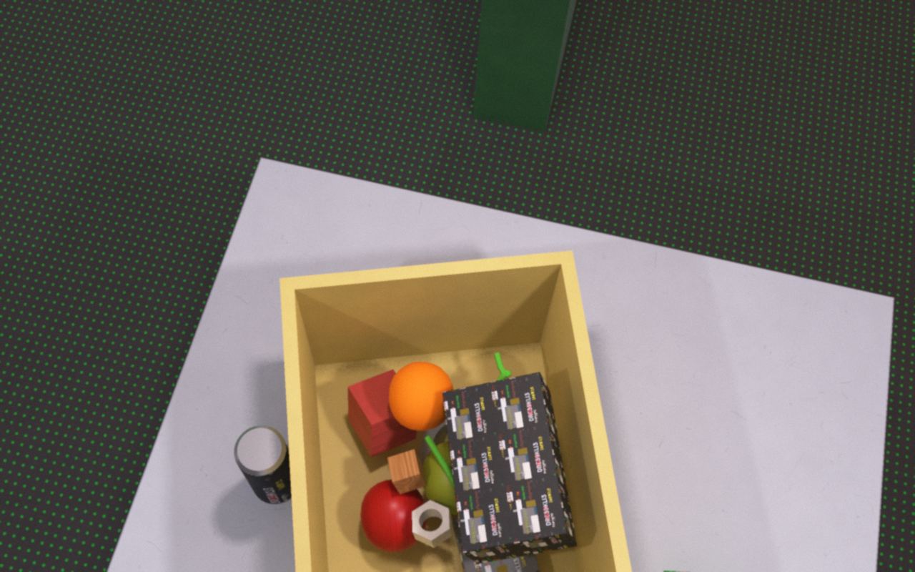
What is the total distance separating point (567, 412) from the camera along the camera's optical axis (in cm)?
112.4

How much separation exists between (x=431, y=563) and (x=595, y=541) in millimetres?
212

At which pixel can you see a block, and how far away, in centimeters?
(407, 471), 109.1 centimeters

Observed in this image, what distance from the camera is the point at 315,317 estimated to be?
44.12 inches

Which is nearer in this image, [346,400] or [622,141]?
[346,400]

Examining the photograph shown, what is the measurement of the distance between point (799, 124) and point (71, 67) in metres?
1.573

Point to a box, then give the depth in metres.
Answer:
(507, 470), 1.015 metres

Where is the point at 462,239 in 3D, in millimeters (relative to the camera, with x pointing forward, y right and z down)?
(1329, 6, -59)

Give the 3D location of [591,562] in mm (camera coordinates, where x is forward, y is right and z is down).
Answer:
(1065, 136, 281)

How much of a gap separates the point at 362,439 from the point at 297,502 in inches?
8.54

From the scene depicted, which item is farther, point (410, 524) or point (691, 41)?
point (691, 41)

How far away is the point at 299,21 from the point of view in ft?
7.638

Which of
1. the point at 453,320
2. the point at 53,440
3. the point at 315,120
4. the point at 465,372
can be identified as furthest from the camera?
the point at 315,120

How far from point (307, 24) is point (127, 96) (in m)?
0.420

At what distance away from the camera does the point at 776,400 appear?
1251mm

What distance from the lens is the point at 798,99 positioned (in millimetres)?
2280

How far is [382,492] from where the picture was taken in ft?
3.658

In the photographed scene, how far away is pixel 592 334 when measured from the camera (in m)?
1.280

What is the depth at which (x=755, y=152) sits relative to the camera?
7.280 ft
